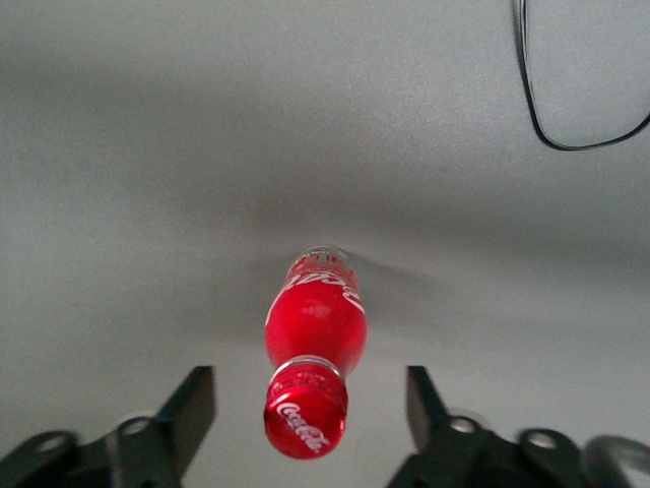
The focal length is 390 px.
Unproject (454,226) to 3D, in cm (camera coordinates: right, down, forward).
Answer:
(9.4, -1.4, 29.5)

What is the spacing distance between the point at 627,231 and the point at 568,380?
12.6 centimetres

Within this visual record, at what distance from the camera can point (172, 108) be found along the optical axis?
282 mm

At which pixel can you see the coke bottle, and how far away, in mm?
(316, 316), 167 mm

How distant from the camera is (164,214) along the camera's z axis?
294mm

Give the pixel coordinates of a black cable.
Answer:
(535, 118)

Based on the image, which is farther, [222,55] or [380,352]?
[380,352]

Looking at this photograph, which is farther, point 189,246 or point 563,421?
point 563,421

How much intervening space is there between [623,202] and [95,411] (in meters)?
0.448

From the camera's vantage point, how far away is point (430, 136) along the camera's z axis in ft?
0.933

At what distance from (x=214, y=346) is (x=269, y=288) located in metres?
0.066

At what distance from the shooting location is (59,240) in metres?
0.298

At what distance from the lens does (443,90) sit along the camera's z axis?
279mm

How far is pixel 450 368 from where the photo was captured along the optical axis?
1.026ft

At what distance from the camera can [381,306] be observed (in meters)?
0.305

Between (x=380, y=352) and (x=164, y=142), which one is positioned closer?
(x=164, y=142)

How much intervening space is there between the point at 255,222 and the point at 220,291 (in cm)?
6.1

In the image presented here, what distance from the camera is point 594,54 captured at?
275 millimetres

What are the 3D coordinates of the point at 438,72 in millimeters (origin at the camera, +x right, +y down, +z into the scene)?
(77, -122, 277)
